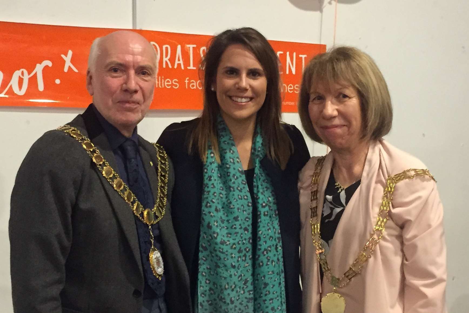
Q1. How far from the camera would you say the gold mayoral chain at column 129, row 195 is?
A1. ~1340 mm

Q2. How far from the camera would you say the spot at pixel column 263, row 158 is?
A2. ~1629 mm

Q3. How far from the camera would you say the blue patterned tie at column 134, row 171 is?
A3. ~1384 mm

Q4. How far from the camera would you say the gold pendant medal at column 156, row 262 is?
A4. ~1366 mm

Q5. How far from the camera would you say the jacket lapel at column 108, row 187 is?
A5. ~1303 mm

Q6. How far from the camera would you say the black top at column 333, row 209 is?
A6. ~1515 mm

